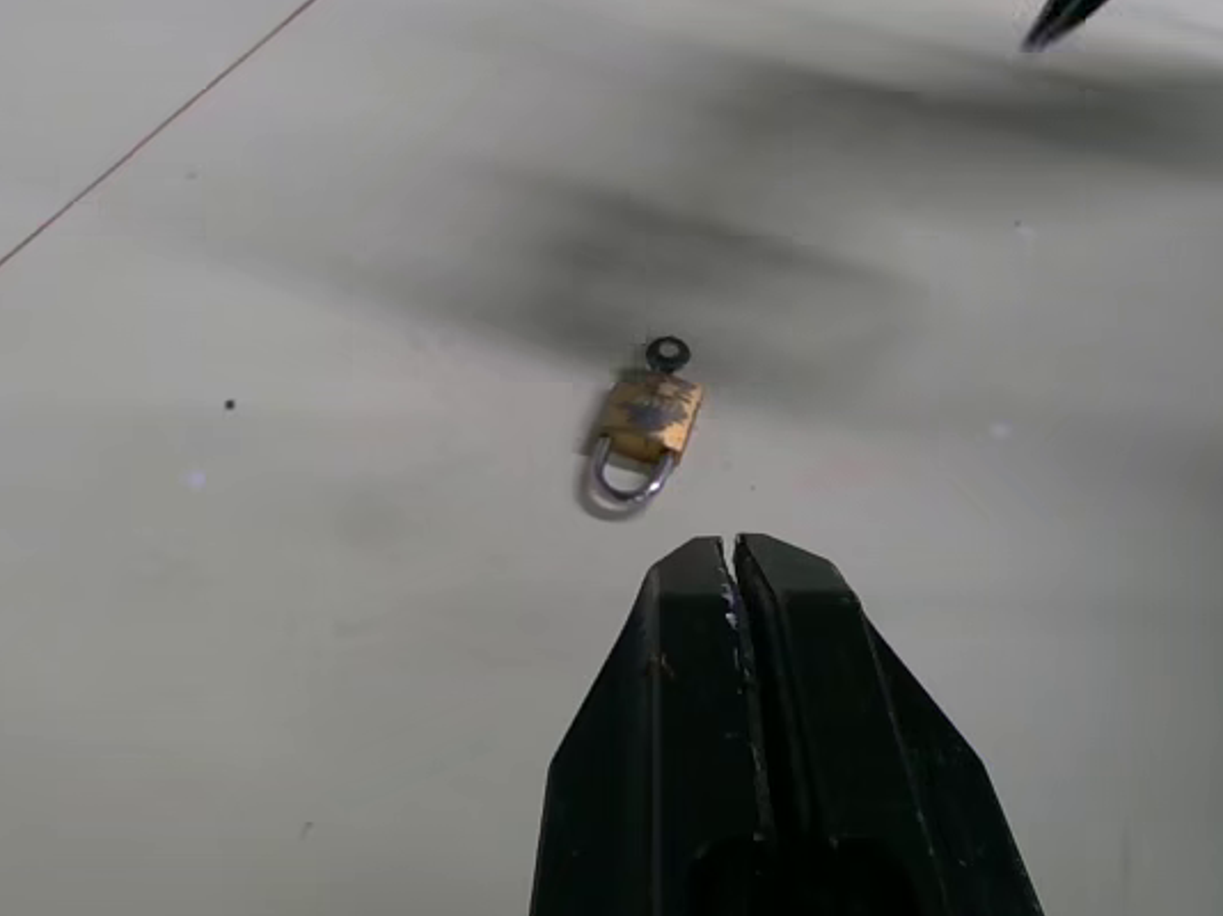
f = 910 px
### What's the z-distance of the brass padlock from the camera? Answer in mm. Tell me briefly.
The distance between the lens and the brass padlock is 226 mm.

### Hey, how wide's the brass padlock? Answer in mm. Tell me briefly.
The brass padlock is approximately 22 mm in width.

